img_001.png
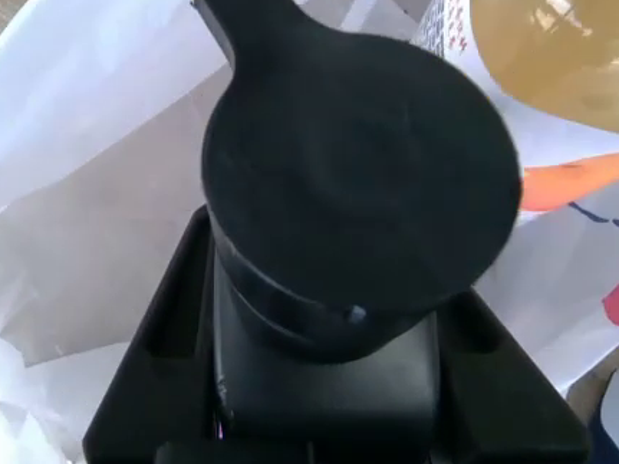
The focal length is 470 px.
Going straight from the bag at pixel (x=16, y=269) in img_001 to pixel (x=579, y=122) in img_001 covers 19.1 centimeters.
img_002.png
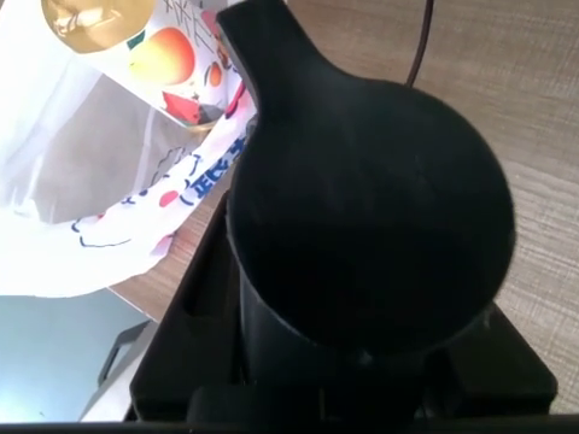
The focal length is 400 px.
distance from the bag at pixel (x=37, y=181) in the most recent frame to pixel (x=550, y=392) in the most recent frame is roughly 40.5 centimeters
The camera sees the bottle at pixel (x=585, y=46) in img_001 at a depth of 8.8 centimeters.
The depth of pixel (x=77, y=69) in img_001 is 12.0 centimeters.
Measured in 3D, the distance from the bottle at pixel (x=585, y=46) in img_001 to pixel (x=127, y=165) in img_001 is 16.7 centimeters.
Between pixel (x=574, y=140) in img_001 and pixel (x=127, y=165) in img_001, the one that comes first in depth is pixel (x=574, y=140) in img_001.
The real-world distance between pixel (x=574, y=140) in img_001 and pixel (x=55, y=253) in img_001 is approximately 17.9 centimeters.
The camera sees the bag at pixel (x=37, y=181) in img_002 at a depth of 35.6 centimeters.
